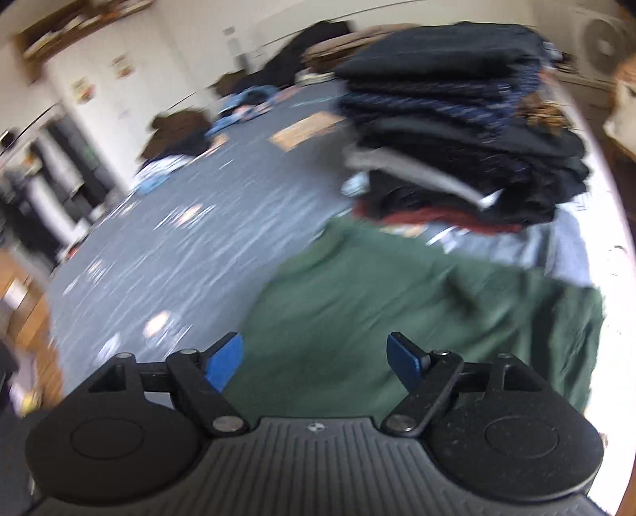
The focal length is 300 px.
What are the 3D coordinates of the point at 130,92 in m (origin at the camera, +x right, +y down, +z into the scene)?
(-1.597, -1.525, 1.830)

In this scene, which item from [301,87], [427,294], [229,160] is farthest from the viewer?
[301,87]

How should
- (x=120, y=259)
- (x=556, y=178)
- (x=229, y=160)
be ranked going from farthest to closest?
(x=229, y=160)
(x=120, y=259)
(x=556, y=178)

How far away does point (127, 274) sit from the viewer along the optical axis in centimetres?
63.0

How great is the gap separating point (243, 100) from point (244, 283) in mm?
1271

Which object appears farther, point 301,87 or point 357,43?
point 301,87

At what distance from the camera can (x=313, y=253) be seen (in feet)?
0.831

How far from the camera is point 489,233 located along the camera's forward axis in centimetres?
32.7

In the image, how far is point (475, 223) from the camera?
337 millimetres

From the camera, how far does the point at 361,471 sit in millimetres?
43

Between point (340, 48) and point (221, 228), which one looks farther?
point (340, 48)

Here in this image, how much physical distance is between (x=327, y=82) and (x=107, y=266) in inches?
47.43

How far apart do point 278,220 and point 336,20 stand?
1604mm

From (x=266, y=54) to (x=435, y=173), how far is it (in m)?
2.168

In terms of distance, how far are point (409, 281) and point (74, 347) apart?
751 millimetres

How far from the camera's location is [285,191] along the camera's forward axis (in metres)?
0.572

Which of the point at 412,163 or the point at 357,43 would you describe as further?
the point at 357,43

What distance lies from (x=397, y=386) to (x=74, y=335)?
0.783 m

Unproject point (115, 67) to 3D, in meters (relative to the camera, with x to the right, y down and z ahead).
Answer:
(-1.712, -1.722, 1.615)

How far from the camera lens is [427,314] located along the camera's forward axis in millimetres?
191

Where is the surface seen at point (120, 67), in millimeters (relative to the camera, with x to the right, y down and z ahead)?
(-1676, -1734, 1653)

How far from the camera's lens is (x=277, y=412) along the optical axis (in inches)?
7.35

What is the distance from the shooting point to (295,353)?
21.4 centimetres
